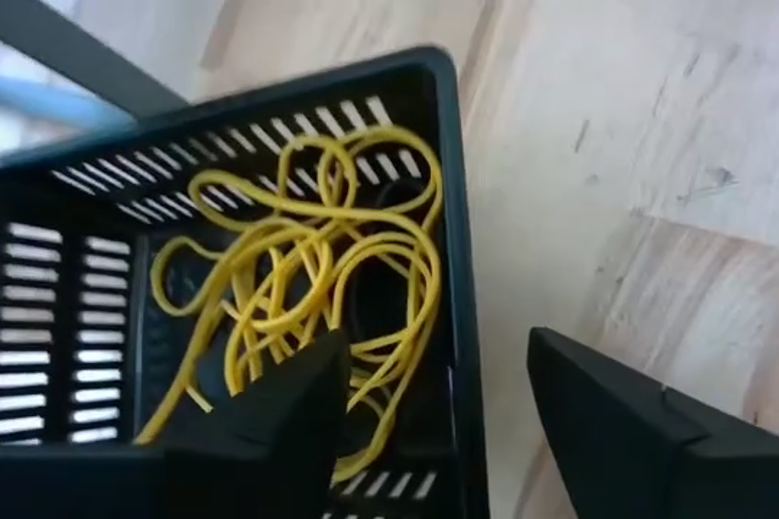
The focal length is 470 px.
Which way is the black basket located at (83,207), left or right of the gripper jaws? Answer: Left!
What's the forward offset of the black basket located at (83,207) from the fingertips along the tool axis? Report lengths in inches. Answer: 2.2in along the approach axis.
